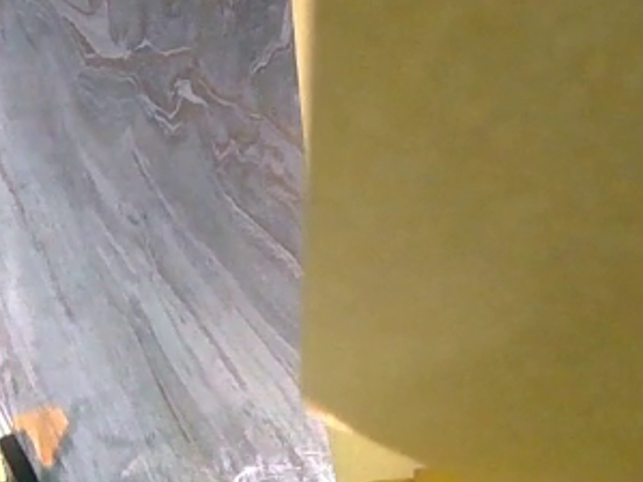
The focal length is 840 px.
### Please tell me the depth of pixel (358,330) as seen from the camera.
Somewhere near 9.1cm.

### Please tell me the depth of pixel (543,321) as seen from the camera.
Somewhere near 7.0cm.

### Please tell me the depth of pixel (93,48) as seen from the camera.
Somewhere near 18.1cm.

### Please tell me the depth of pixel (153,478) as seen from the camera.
Somewhere near 23.5cm.

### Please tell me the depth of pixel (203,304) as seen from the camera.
Somewhere near 16.0cm.

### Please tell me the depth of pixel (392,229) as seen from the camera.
Somewhere near 8.1cm.

